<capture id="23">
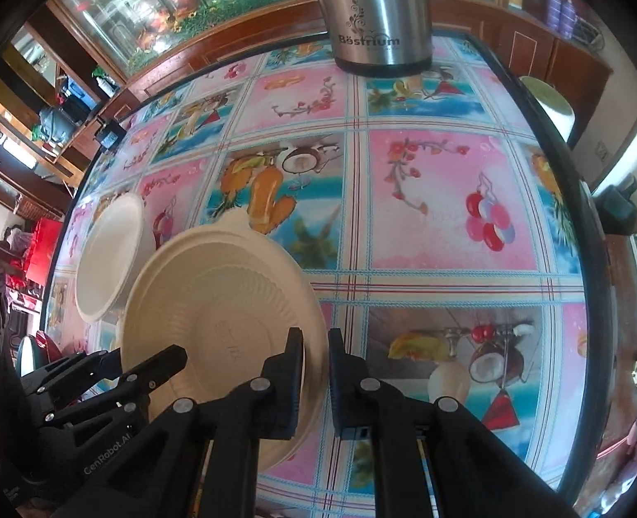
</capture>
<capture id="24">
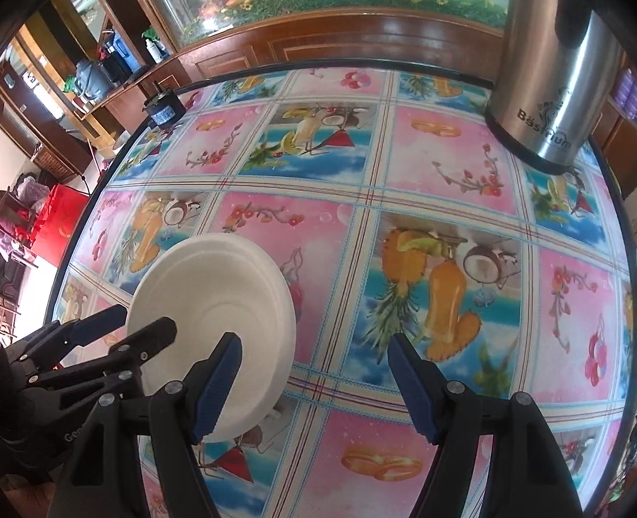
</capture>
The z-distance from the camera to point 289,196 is 8.3 in.
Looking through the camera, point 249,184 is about 8.9 in away.
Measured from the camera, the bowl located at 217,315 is 6.9 in away.
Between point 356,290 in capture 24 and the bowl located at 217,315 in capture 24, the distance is 4.1 in.
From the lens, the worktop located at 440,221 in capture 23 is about 6.1 in away.
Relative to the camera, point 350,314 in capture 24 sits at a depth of 6.4 in.
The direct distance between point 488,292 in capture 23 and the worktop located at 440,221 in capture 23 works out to 2.2 in.
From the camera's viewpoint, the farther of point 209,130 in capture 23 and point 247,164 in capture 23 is point 209,130 in capture 23.
